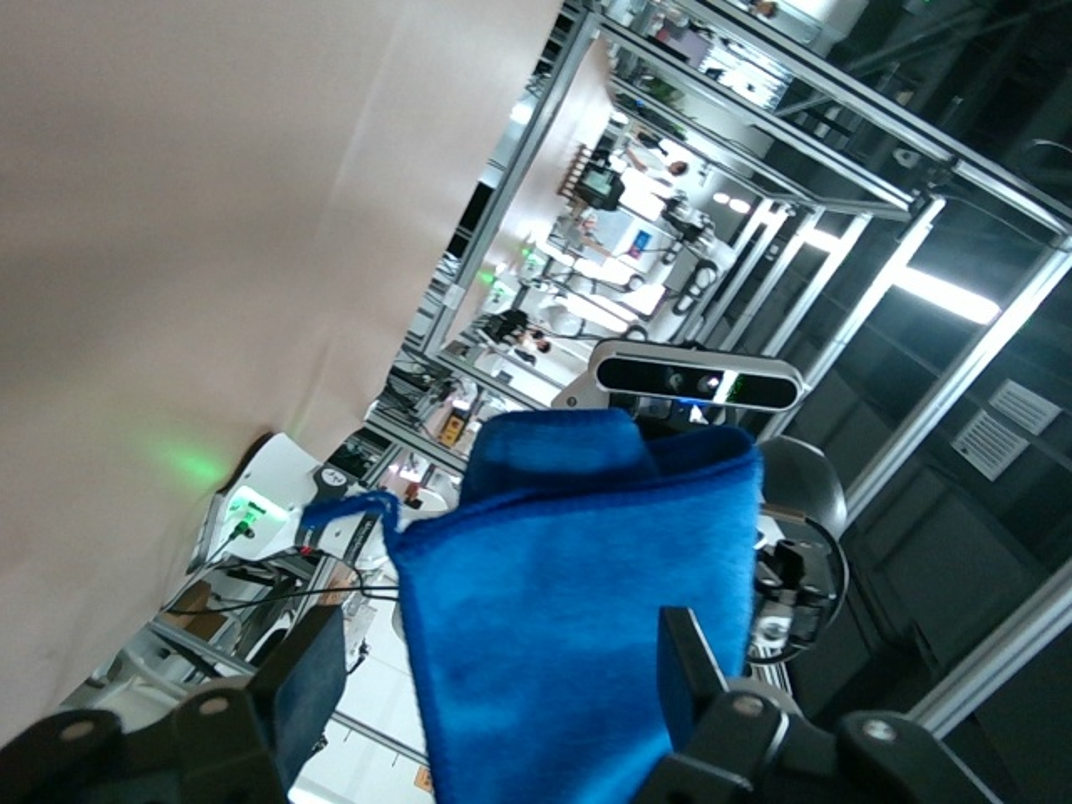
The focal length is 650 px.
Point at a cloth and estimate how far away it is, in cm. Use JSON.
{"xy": [587, 526], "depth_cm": 19.6}
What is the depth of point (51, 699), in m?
0.719
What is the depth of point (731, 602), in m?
0.208
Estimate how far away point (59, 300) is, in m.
0.424
